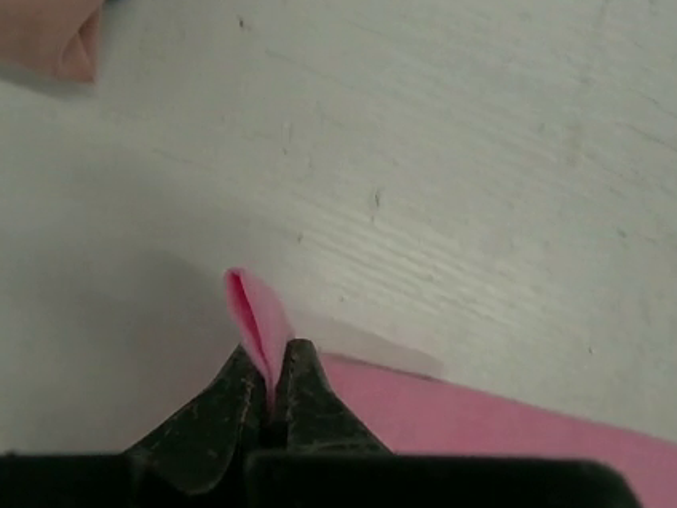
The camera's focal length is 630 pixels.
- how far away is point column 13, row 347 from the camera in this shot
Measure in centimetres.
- 17.6 centimetres
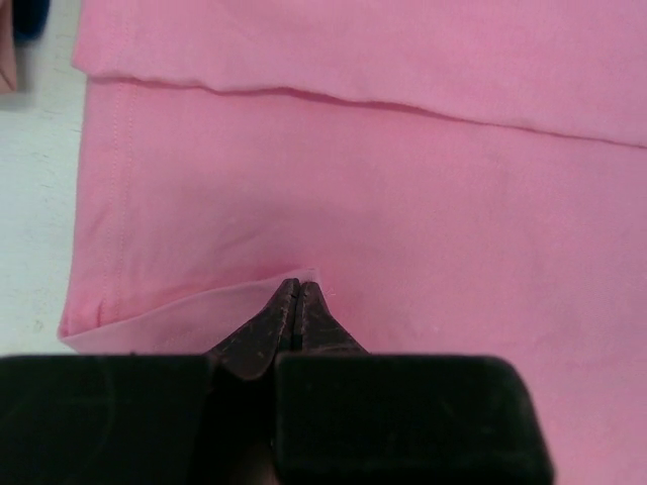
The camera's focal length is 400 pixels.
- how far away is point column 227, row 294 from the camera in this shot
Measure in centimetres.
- 17.9 centimetres
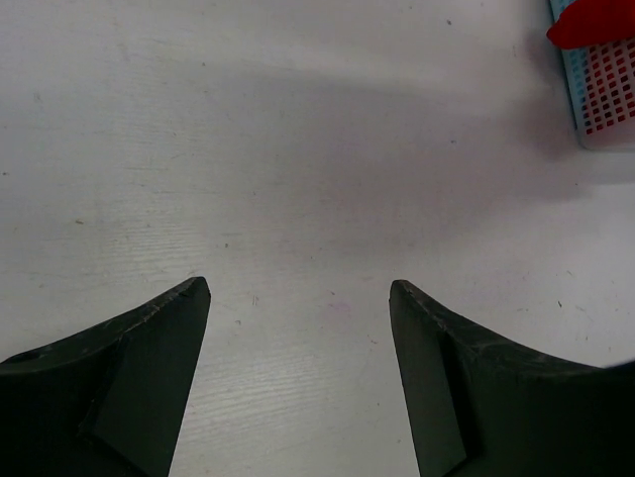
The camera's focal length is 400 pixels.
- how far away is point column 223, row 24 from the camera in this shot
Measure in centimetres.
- 31.0 centimetres
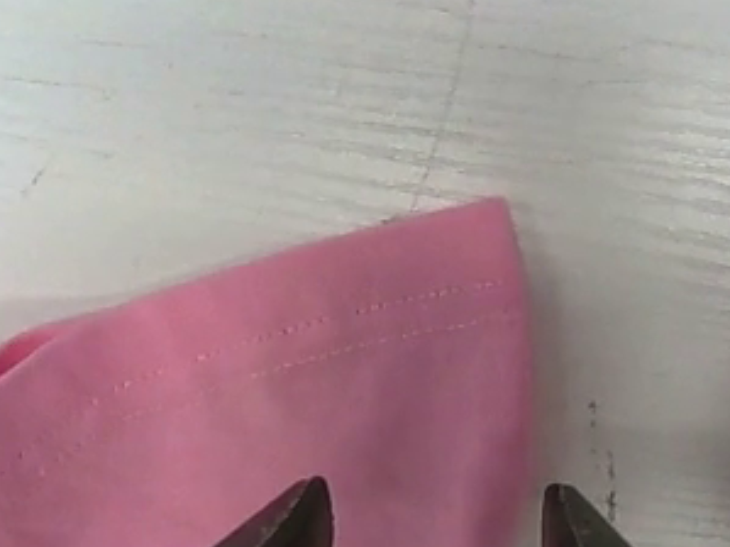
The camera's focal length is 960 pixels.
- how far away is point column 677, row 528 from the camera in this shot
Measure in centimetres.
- 17.2 centimetres
